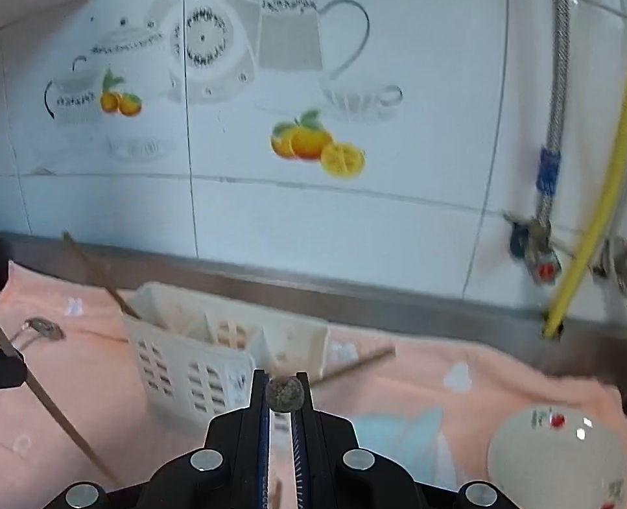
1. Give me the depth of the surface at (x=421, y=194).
401 millimetres.
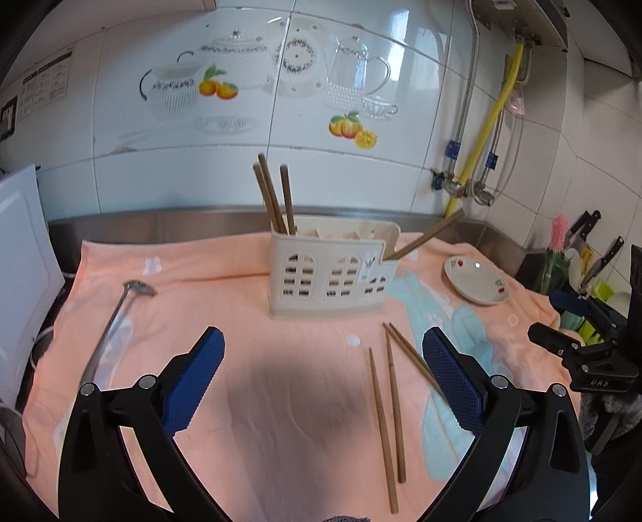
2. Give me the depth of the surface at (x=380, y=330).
376 millimetres.
